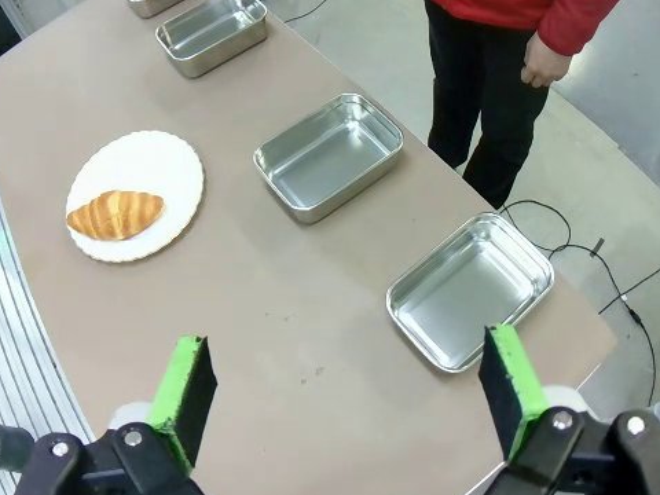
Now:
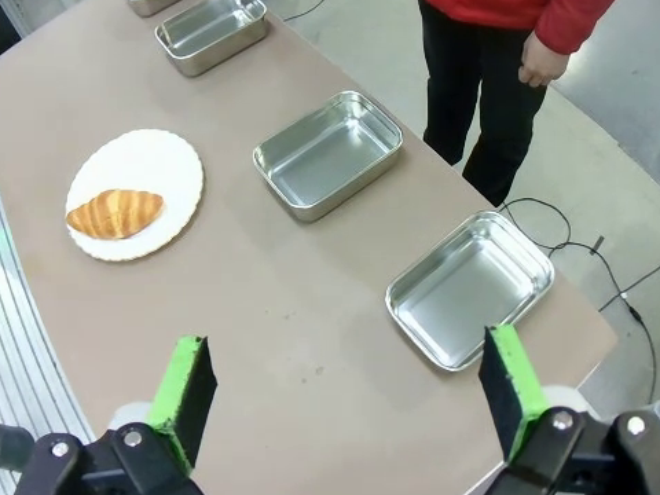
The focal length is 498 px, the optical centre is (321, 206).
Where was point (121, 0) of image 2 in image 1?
[122, 1]
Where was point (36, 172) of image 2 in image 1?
[36, 173]
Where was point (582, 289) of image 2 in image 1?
[582, 291]
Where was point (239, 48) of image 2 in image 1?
[240, 50]
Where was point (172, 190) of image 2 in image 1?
[172, 191]
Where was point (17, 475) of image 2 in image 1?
[17, 475]
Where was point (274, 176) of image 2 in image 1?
[274, 178]
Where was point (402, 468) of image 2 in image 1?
[402, 469]
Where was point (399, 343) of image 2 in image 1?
[399, 344]
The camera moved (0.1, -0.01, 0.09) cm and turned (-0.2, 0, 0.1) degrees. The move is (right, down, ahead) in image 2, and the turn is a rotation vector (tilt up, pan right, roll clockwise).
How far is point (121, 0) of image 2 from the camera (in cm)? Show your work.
Same point in image 1: (122, 1)
Lens distortion: too large to triangulate
Depth ≈ 97.7 cm
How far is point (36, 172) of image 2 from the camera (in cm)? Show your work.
Same point in image 1: (36, 173)
Lens distortion: too large to triangulate
Depth ≈ 76.0 cm
